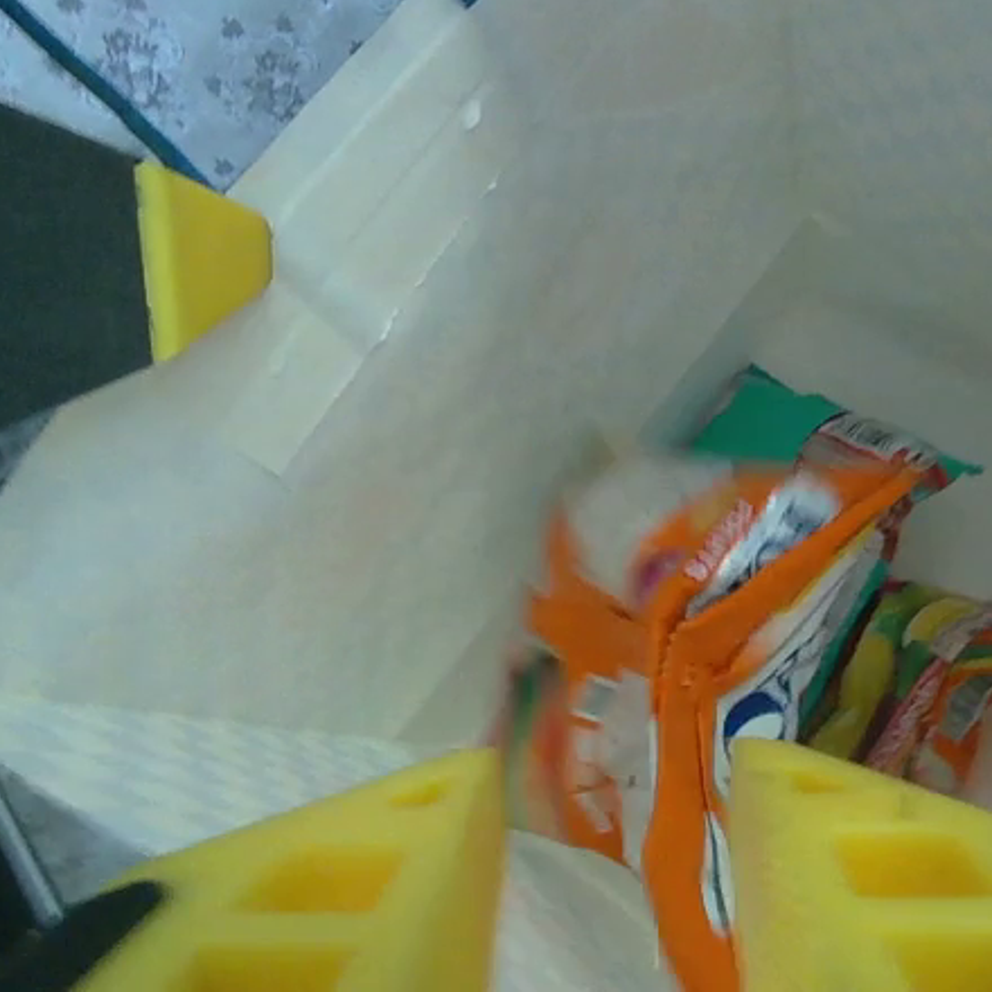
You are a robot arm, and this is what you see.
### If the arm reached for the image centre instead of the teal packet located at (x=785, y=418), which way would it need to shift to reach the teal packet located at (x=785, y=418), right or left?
right

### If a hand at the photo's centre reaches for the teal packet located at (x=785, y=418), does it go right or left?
right

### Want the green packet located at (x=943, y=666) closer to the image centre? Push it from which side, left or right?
right

